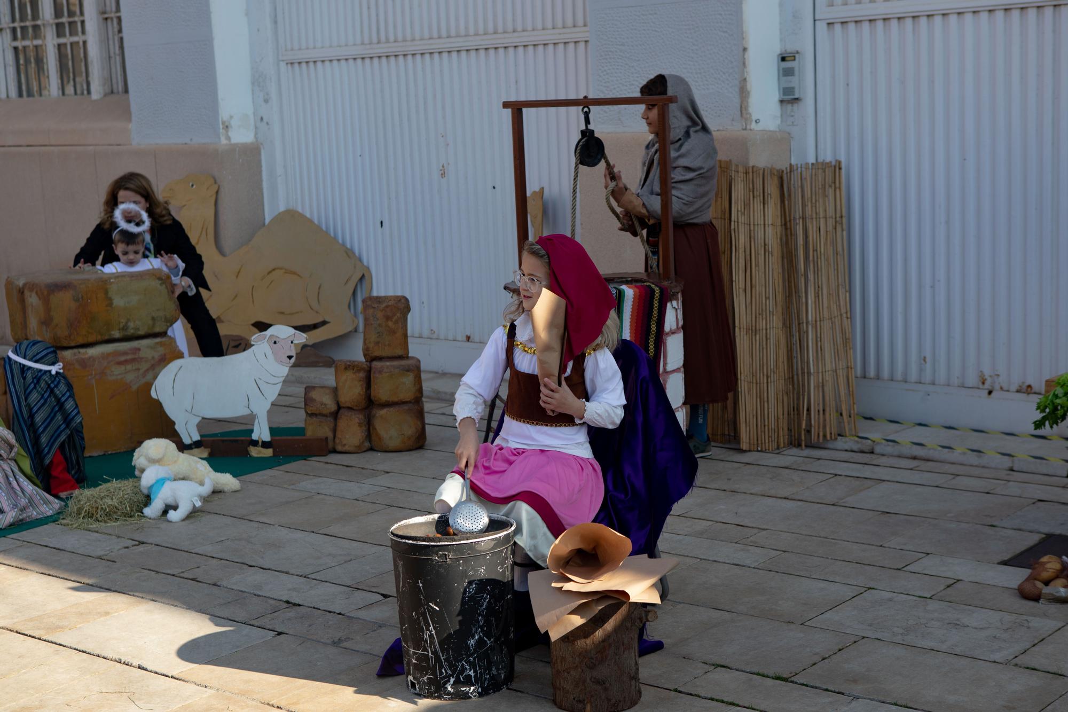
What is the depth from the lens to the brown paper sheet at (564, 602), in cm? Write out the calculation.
Opposite edges: (543, 631), (603, 593)
Physical size across the view ~ 22.4 cm
Size in the image = sqrt((603 - 543)**2 + (631 - 593)**2) = 71 px
Focal length ~ 1230 px
Distance from the camera = focal length * physical size / size in the image = 1230 * 22.4 / 71 = 388.1 cm
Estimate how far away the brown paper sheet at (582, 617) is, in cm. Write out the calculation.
Opposite edges: (550, 639), (616, 597)
Physical size across the view ~ 24.6 cm
Size in the image = sqrt((616 - 550)**2 + (639 - 597)**2) = 78 px
Distance from the camera = focal length * physical size / size in the image = 1230 * 24.6 / 78 = 387.9 cm
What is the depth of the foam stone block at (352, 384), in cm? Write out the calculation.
Opposite edges: (352, 360), (352, 408)
Physical size across the view ~ 29.5 cm
Size in the image = 408 - 360 = 48 px
Distance from the camera = focal length * physical size / size in the image = 1230 * 29.5 / 48 = 755.9 cm
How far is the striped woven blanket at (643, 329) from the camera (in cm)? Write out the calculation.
Opposite edges: (656, 284), (656, 366)
Physical size across the view ~ 35.6 cm
Size in the image = 366 - 284 = 82 px
Distance from the camera = focal length * physical size / size in the image = 1230 * 35.6 / 82 = 534.0 cm
